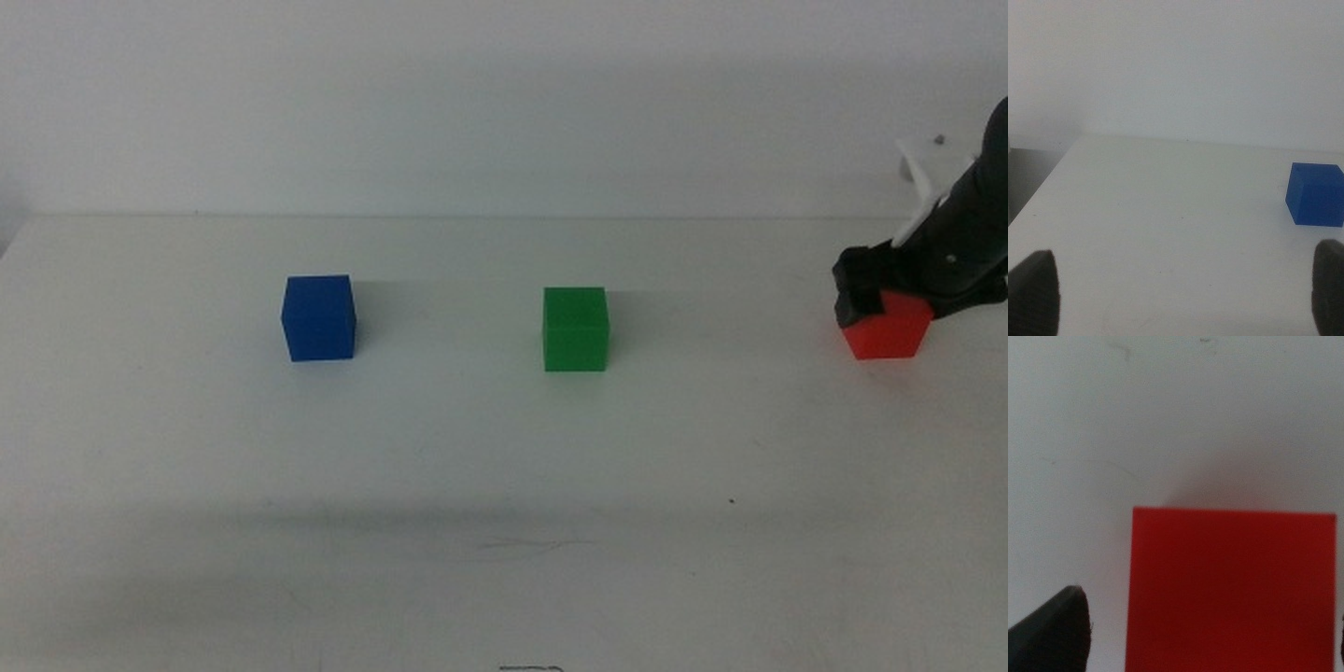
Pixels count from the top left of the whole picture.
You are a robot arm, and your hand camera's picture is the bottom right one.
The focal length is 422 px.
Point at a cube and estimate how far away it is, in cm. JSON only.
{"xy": [1233, 588], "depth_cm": 10.7}
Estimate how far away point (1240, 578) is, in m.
0.11
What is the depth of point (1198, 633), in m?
0.11
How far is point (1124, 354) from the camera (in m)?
0.16
